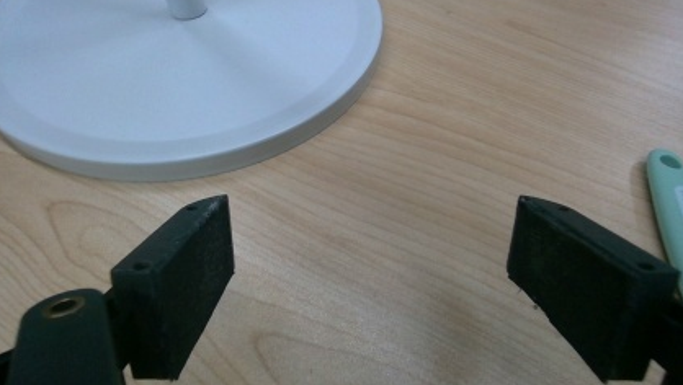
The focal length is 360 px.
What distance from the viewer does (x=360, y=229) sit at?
0.135 m

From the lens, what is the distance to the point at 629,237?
0.137 m

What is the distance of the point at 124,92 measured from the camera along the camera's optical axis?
0.513 feet

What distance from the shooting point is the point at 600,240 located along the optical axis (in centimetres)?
6.9

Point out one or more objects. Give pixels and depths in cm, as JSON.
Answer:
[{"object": "mint-green handle", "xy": [669, 198], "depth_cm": 13.9}]

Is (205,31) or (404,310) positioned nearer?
(404,310)

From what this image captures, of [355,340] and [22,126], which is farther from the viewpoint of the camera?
[22,126]

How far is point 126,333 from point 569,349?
126mm

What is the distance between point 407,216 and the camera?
0.457ft

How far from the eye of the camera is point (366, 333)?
4.52 inches

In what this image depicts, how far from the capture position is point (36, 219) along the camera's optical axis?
133 mm

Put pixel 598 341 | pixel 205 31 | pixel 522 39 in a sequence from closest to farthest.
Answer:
1. pixel 598 341
2. pixel 205 31
3. pixel 522 39

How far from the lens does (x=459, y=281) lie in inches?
4.94

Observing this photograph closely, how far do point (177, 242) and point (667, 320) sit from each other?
0.088m

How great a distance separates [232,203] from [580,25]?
232mm

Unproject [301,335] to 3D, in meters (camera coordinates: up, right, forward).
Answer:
(-0.046, -0.013, 0.114)

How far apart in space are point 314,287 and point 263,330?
0.069 ft

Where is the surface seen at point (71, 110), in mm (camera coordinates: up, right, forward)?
(35, -115, 150)
